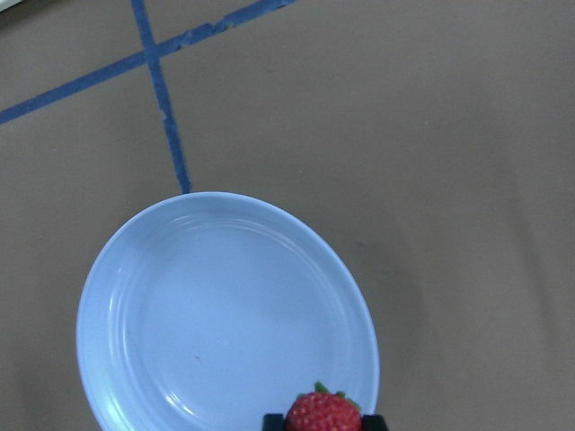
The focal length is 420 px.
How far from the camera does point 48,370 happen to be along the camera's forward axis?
1.062 ft

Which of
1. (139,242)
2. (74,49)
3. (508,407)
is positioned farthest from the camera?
(74,49)

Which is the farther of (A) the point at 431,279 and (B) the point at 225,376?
(B) the point at 225,376

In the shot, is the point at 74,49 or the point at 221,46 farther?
the point at 74,49

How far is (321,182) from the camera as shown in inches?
10.46

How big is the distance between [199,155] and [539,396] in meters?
0.256

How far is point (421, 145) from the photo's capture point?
250 millimetres

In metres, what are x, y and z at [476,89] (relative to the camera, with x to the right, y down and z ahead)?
(0.110, -0.073, 0.242)

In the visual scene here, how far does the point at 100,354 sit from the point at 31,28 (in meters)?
0.252

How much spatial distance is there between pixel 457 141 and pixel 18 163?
32.2 cm

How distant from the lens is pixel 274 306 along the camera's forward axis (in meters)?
0.271

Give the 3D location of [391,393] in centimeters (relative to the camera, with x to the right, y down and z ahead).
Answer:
(6.4, 11.1, 25.8)

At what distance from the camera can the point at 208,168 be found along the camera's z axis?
28.5 centimetres

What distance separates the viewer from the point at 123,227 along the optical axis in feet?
0.887

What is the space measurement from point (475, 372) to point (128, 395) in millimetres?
228

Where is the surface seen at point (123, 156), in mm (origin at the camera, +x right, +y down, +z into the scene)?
(-120, -42, 301)

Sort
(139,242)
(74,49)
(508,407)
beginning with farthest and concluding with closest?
(74,49), (139,242), (508,407)

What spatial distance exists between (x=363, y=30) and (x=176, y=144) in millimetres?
144

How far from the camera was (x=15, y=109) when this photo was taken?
324mm

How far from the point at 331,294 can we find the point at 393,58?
150 mm

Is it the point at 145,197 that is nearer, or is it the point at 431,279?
the point at 431,279

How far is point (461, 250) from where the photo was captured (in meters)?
0.246

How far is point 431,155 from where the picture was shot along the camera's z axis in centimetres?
24.9
